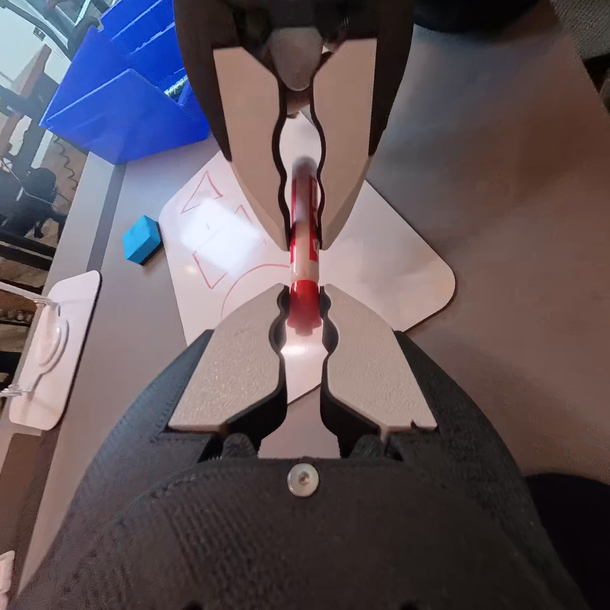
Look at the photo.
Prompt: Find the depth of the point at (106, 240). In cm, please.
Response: 41.9 centimetres.

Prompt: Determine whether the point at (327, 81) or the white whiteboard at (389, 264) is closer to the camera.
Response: The point at (327, 81).

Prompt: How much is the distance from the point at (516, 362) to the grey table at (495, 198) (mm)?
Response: 108 millimetres.

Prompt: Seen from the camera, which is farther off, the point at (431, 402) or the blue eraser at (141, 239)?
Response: The blue eraser at (141, 239).

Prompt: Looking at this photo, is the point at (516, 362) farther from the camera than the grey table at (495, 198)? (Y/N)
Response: N.

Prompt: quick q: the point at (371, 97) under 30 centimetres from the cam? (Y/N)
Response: Y.

